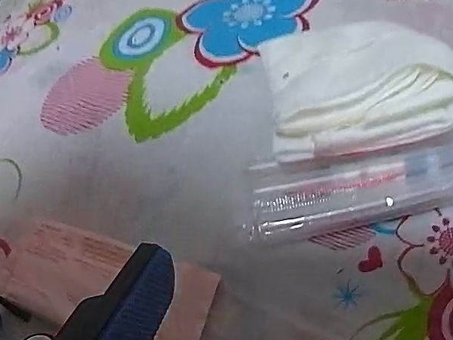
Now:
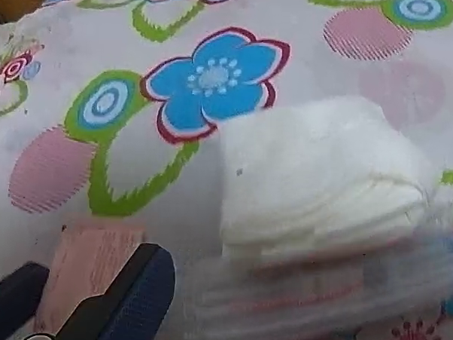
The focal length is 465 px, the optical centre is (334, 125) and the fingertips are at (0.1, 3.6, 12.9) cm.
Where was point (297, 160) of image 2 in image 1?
[341, 63]
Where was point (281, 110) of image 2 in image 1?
[320, 31]
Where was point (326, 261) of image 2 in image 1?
[371, 152]
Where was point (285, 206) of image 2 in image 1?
[334, 96]
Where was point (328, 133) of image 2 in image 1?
[369, 41]
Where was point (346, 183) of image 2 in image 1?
[393, 73]
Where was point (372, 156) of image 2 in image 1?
[416, 54]
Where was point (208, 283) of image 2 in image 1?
[258, 172]
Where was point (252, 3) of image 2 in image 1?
out of view
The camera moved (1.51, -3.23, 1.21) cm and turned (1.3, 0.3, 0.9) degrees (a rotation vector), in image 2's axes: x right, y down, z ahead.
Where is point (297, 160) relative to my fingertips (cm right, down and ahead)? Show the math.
Same point in image 1: (341, 63)
Lens distortion: small
Without the rotation = (341, 63) rotated by (-1.3, -0.3, -0.9) degrees = (338, 74)
Parallax in y = 74 − 160 = -86 px
Pixels from centre = 74 − 125 = -51 px
Depth = (focal length × move down − pixels from centre × move ahead) / parallax = (465 × (-3.23) − (-51) × 1.21) / (-86) = (-1501.95 − (-61.71)) / (-86) = -1440.24 / (-86) = 16.7 cm
Right of the camera = (x − centre x) × depth / focal length = (297 − 334) × 16.7 / 465 = -1.3 cm
Down from the camera = (y − centre y) × depth / focal length = (160 − 125) × 16.7 / 465 = 1.3 cm
Offset = (right, down, depth) − fingertips = (-1.3, 1.3, 16.7) − (0.1, 3.6, 12.9) = (-1.4, -2.3, 3.8) cm
Would the fingertips close on that exact spot? no
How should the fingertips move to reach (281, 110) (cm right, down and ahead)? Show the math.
Same point in image 1: (320, 31)
Lens distortion: small
Without the rotation = (320, 31) rotated by (-1.3, -0.3, -0.9) degrees = (316, 42)
Parallax in y = 42 − 110 = -68 px
Pixels from centre = 42 − 125 = -83 px
Depth = (focal length × move down − pixels from centre × move ahead) / parallax = (465 × (-3.23) − (-83) × 1.21) / (-68) = (-1501.95 − (-100.43)) / (-68) = -1401.52 / (-68) = 20.6 cm
Right of the camera = (x − centre x) × depth / focal length = (281 − 334) × 20.6 / 465 = -2.3 cm
Down from the camera = (y − centre y) × depth / focal length = (110 − 125) × 20.6 / 465 = -0.7 cm
Offset = (right, down, depth) − fingertips = (-2.3, -0.7, 20.6) − (0.1, 3.6, 12.9) = (-2.4, -4.3, 7.7) cm
Would the fingertips close on that exact spot? no
